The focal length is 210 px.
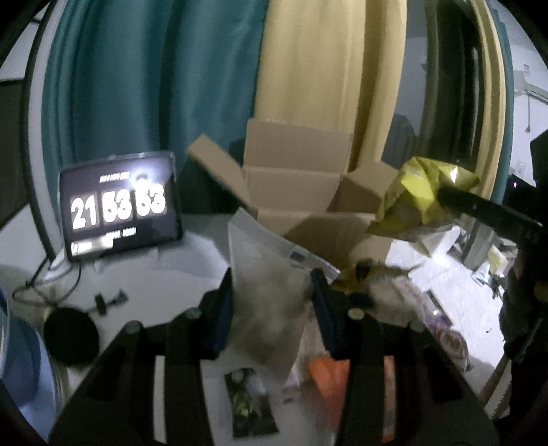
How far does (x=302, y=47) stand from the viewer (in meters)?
0.33

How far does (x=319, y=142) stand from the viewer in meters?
0.46

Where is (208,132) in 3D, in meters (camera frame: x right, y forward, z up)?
(-0.143, 0.420, 0.196)

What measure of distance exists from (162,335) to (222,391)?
0.557 ft

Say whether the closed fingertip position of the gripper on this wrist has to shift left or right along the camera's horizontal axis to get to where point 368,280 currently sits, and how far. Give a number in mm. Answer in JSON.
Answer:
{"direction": "right", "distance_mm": 141}

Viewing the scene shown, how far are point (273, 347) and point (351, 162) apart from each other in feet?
1.84

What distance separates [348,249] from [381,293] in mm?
95

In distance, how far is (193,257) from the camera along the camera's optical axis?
0.36 metres

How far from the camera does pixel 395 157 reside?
3.637 ft

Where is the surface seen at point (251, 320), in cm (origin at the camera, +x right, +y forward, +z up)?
(-1.2, 10.2, -5.2)

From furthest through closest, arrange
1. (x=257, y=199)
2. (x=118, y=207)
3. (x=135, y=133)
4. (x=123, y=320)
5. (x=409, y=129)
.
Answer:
(x=409, y=129), (x=257, y=199), (x=135, y=133), (x=118, y=207), (x=123, y=320)

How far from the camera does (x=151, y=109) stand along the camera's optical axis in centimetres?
33.2

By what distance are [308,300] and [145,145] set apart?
17.27 inches

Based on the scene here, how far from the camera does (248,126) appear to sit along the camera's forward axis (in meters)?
0.41

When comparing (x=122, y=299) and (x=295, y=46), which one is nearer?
(x=122, y=299)

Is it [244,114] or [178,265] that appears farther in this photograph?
[244,114]

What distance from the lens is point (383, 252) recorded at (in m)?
0.34

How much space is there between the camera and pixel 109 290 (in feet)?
0.80

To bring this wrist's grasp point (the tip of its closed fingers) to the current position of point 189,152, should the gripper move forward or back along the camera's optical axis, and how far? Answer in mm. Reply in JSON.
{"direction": "forward", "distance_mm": 110}

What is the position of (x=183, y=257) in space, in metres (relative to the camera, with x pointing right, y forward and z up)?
(-0.163, 0.354, -0.065)

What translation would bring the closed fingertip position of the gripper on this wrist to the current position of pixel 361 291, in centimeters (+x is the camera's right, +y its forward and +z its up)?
(14.5, 17.9, -8.0)

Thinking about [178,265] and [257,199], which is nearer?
[178,265]

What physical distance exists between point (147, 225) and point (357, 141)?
0.55 metres

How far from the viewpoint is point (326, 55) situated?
1.116 ft

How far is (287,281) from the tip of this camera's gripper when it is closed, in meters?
0.02

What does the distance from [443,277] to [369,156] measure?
1.225 ft

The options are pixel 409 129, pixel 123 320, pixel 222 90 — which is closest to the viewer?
pixel 123 320
